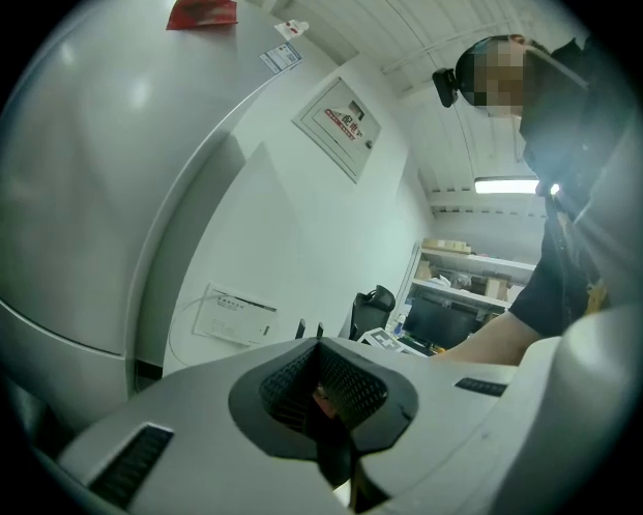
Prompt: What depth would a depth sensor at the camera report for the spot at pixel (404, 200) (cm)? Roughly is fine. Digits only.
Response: 162

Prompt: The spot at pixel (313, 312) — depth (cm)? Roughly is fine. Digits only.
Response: 82

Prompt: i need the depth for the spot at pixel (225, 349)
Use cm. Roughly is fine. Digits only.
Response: 56

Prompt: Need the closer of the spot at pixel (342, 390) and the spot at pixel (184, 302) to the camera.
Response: spot at pixel (342, 390)

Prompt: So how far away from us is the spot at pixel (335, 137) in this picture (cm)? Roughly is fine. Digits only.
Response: 71

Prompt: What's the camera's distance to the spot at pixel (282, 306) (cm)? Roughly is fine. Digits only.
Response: 71

